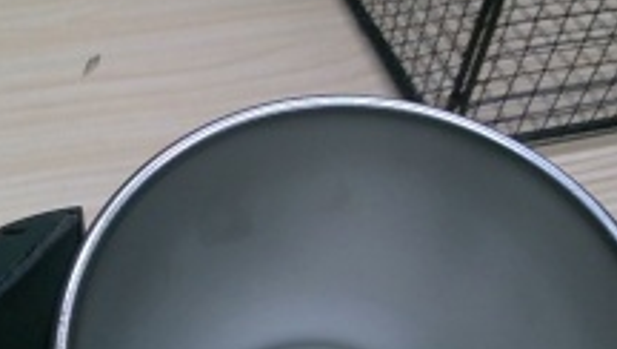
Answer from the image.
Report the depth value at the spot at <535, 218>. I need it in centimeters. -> Its depth is about 9.8 cm.
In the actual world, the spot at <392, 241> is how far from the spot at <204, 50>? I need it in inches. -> roughly 9.1 in
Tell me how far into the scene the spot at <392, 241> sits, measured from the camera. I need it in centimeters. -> It's about 11.0 cm away.
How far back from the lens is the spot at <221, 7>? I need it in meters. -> 0.343 m from the camera.
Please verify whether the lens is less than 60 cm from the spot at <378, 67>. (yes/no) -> yes
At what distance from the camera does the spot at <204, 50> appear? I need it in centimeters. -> It's about 31.7 cm away.
